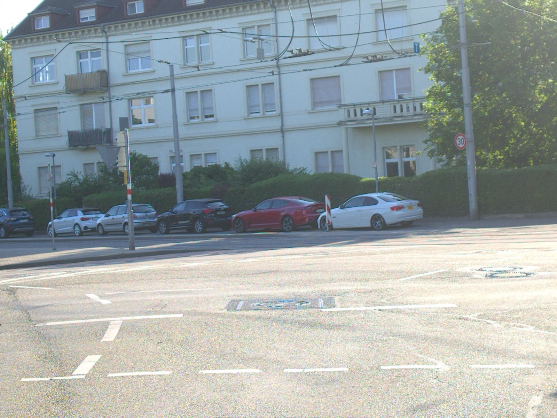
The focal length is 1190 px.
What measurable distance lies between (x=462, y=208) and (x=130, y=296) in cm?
3162

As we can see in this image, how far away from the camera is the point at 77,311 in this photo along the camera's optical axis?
14497 millimetres

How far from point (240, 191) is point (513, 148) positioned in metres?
13.5

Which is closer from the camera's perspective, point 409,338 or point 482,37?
point 409,338

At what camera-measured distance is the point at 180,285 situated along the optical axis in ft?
57.3

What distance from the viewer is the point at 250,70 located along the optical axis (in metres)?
73.0

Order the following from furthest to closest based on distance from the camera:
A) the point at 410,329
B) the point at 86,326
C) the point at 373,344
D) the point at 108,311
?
the point at 108,311 > the point at 86,326 > the point at 410,329 > the point at 373,344

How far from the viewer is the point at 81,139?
78.5 m

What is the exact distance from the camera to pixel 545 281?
1602 cm

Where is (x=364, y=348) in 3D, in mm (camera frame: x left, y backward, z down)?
(-770, -10665, 1236)

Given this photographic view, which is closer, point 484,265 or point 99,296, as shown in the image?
point 99,296

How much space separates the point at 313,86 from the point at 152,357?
61.3 m

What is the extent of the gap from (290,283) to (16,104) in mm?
57094

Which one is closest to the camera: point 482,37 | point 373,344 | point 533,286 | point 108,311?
point 373,344

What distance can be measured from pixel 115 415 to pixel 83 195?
60.9 m

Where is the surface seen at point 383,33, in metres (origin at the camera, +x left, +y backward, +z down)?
(-6.05, -68.61, -9.99)

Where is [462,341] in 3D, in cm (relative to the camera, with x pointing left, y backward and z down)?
(-167, -1086, 120)

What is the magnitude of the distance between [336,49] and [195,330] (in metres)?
59.0

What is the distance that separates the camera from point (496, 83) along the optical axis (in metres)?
48.9

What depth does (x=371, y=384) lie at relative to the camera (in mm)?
8891

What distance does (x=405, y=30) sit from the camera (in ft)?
224

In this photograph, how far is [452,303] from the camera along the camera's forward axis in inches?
546
